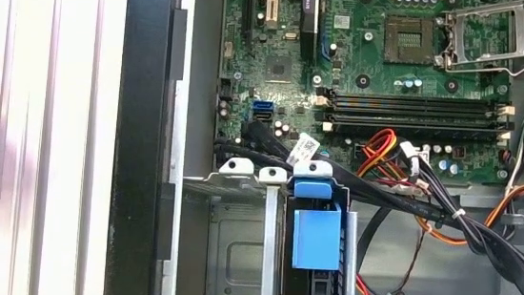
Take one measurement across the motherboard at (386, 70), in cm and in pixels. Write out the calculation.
Physical size ≈ 22.9 cm
Endpoints: (220, 70), (501, 70)
Size in the image = 501 − 220 = 281 px
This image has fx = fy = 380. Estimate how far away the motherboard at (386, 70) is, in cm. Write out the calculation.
Depth = focal length × physical size ÷ size in the image = 380 × 22.9 ÷ 281 = 31.0 cm
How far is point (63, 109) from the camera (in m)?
0.331
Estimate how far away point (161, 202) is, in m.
0.155
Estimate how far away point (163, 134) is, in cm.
15.6
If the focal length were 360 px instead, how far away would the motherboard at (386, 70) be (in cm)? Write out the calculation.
Depth = focal length × physical size ÷ size in the image = 360 × 22.9 ÷ 281 = 29.3 cm
